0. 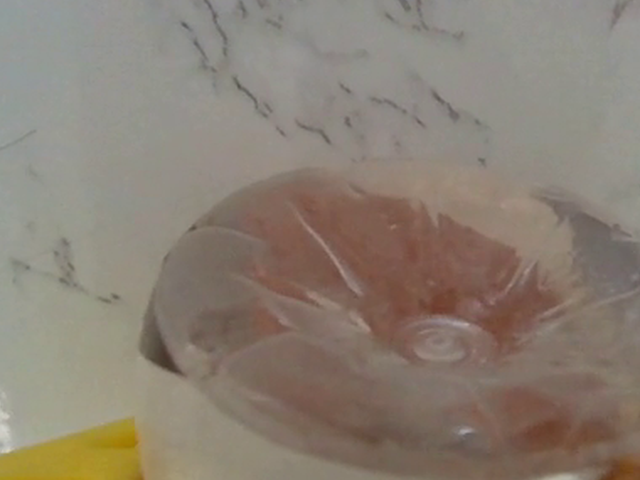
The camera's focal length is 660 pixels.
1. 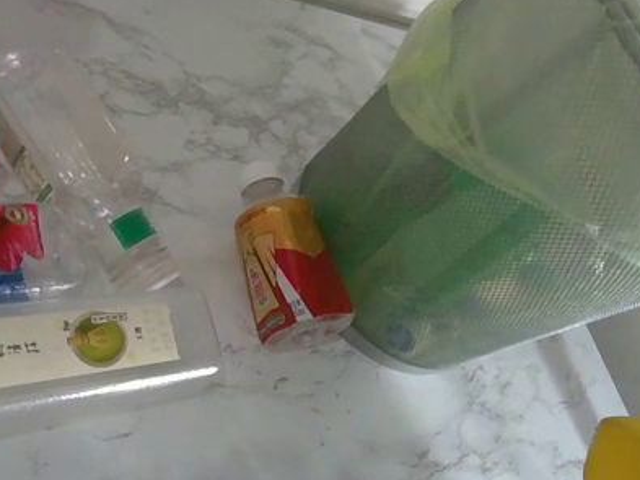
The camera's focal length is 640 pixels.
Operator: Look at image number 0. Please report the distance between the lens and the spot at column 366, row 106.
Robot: 100 mm
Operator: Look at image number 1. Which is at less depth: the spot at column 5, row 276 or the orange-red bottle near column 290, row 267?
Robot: the spot at column 5, row 276
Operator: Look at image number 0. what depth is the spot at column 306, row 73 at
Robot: 97 mm
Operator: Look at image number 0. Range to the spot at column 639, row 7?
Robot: 105 mm
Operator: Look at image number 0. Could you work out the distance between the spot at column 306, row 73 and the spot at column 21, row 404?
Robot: 64 mm
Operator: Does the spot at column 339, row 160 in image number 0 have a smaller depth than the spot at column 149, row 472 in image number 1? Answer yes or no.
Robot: yes
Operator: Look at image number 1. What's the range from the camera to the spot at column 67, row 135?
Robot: 364 mm
